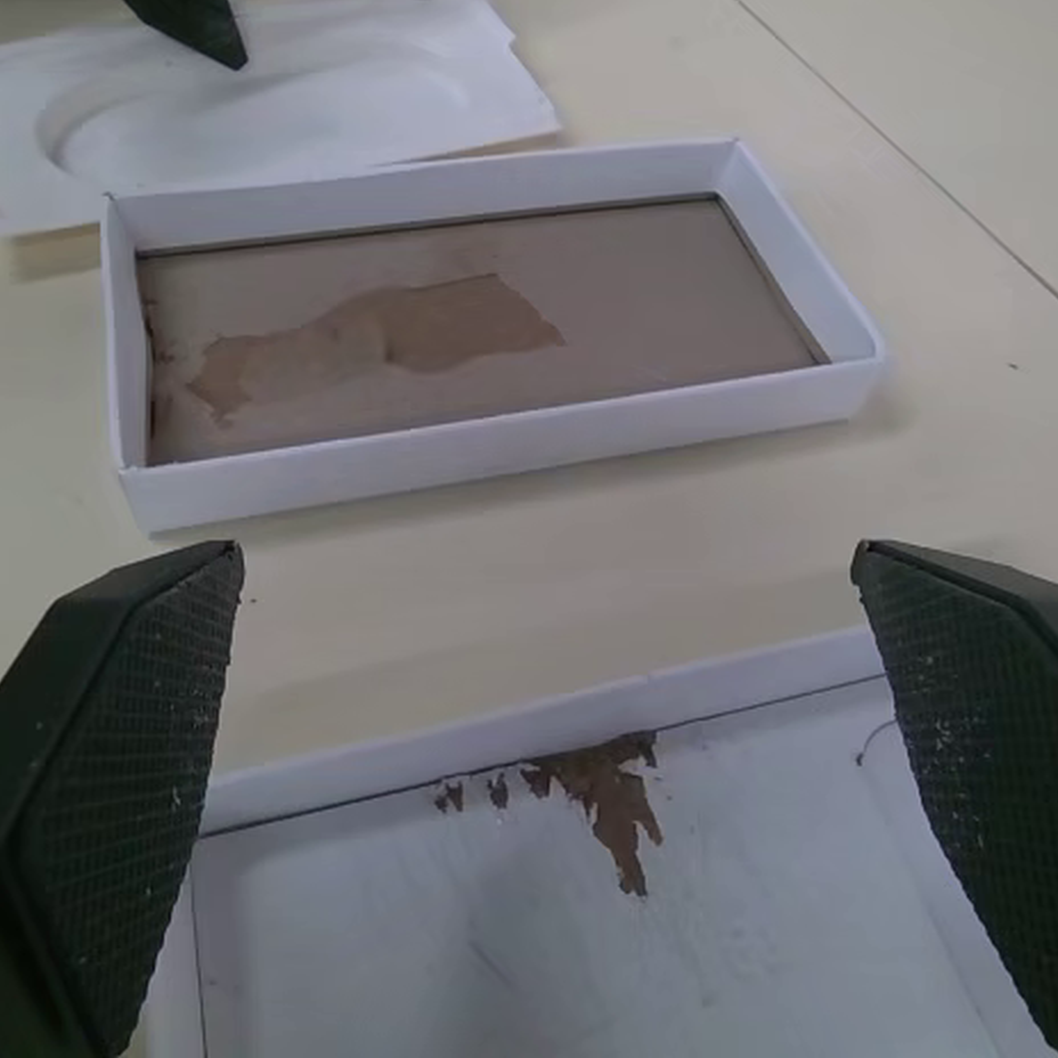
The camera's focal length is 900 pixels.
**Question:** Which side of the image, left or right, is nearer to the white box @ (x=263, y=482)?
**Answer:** left

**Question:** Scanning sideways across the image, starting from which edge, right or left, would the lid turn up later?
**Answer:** right

